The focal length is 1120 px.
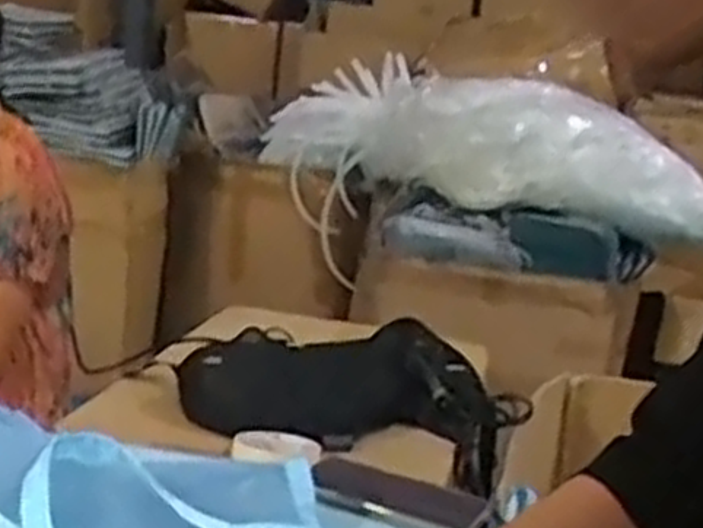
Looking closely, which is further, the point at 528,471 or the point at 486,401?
the point at 528,471

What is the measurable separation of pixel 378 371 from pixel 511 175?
4.360ft

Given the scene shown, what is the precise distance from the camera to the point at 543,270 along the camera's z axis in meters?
2.515

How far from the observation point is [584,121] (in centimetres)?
247.5

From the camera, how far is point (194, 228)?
290.9 cm

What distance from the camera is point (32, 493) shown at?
2.434 feet

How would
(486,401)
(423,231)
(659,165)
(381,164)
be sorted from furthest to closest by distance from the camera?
(381,164) → (423,231) → (659,165) → (486,401)

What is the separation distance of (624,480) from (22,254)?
74.7cm

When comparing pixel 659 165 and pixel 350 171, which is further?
pixel 350 171

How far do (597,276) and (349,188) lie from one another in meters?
0.756

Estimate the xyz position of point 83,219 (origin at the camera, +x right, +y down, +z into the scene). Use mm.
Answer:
(-658, -109, 2777)

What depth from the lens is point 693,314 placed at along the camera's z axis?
8.021 ft

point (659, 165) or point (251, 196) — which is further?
point (251, 196)

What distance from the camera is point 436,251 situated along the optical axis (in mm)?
2513

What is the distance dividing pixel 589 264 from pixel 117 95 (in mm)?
1164

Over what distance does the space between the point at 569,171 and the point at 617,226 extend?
0.163 meters

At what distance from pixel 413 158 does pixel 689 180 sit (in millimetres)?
661

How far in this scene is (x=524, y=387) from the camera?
2.800m

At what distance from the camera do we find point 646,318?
265.5 cm

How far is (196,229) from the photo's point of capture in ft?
9.554

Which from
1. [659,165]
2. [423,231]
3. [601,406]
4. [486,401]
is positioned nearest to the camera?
[486,401]

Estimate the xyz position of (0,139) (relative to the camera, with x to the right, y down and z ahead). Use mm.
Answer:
(-405, -144, 1307)

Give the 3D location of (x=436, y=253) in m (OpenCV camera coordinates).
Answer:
(0.189, -0.024, 2.491)
